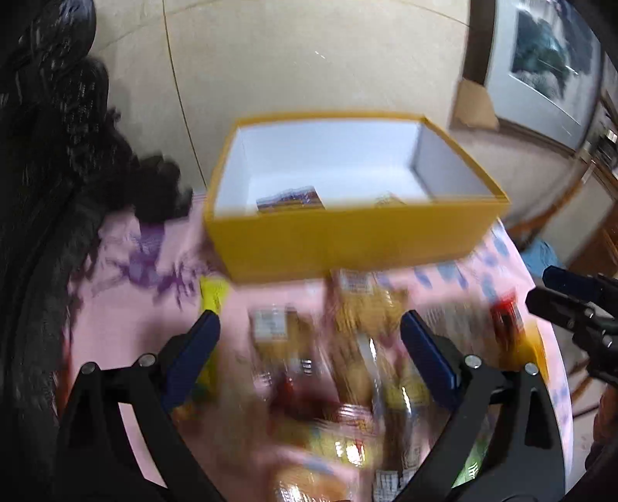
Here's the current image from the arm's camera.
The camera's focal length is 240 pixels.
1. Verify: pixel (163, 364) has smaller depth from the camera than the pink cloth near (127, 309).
Yes.
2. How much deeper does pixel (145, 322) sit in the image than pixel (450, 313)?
0.04 meters.
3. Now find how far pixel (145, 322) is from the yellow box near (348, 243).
0.27 meters.
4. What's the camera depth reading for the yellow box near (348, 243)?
0.22 meters.
